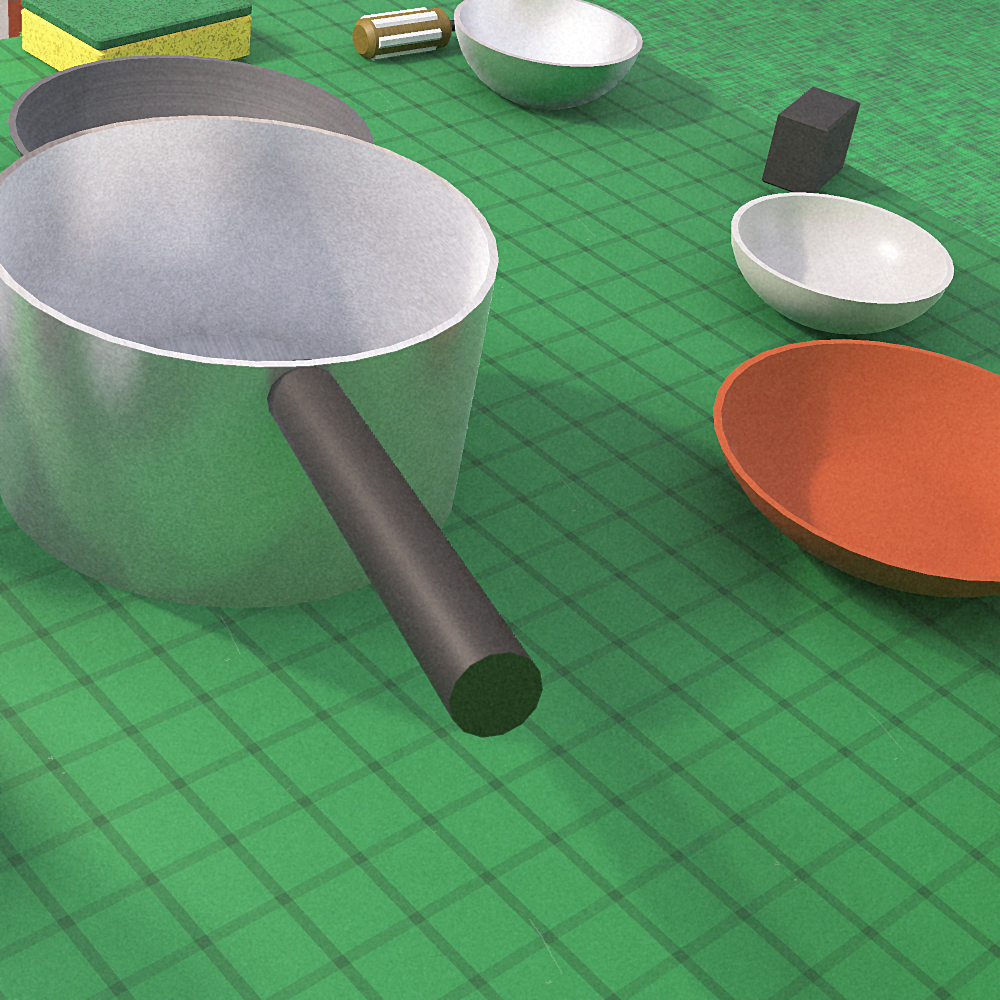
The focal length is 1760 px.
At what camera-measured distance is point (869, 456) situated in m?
0.69

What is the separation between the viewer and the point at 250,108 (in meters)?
0.81

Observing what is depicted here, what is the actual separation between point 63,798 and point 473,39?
1.708 feet

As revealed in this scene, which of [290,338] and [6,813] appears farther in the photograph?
[290,338]

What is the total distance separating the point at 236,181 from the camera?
659 mm

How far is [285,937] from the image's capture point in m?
0.47

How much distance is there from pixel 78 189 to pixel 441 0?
45.7 centimetres

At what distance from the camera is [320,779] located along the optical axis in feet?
1.69

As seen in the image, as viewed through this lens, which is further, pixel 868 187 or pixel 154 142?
pixel 868 187

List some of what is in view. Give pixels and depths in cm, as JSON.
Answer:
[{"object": "block", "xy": [810, 141], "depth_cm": 86.6}, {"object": "sponge", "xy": [134, 29], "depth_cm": 86.1}]

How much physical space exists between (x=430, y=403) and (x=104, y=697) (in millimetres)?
136

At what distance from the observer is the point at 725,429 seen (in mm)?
642

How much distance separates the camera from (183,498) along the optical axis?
54.4 centimetres

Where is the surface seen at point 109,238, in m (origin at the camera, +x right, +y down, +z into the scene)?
(-0.144, -0.097, 0.650)

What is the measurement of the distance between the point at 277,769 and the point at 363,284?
225mm

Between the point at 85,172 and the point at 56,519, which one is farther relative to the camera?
the point at 85,172

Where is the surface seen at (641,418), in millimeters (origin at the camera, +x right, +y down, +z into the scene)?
(56, -32, 697)

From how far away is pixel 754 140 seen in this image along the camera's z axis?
931 mm
